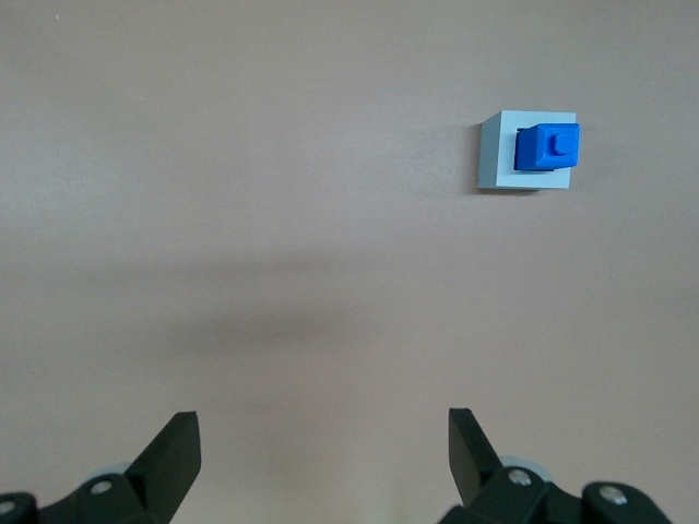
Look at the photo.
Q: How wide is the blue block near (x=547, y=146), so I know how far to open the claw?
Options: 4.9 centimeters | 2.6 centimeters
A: 4.9 centimeters
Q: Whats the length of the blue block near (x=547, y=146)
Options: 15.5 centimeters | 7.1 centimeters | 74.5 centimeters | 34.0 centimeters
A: 7.1 centimeters
